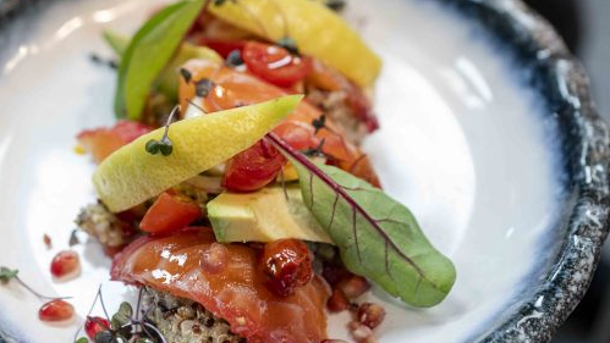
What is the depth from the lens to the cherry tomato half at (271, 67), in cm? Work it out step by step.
Edge pixels: (242, 47), (307, 77)
True span across the line of sight ≈ 2.5 cm
Span in the image = sqrt((307 - 242)^2 + (77 - 47)^2) = 72 px
Focal length ≈ 770 px
Distance = focal length * true span / span in the image = 770 * 2.5 / 72 = 26.7 cm
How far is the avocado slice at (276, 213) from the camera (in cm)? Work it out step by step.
Edge pixels: (206, 206), (331, 242)
True span across the line of sight ≈ 3.8 cm
Span in the image = sqrt((331 - 206)^2 + (242 - 206)^2) = 130 px
Distance = focal length * true span / span in the image = 770 * 3.8 / 130 = 22.5 cm
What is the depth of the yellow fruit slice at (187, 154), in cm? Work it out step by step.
Edge pixels: (95, 193), (297, 95)
True span across the line of sight ≈ 6.5 cm
Span in the image = sqrt((297 - 95)^2 + (193 - 95)^2) = 225 px
Distance = focal length * true span / span in the image = 770 * 6.5 / 225 = 22.2 cm
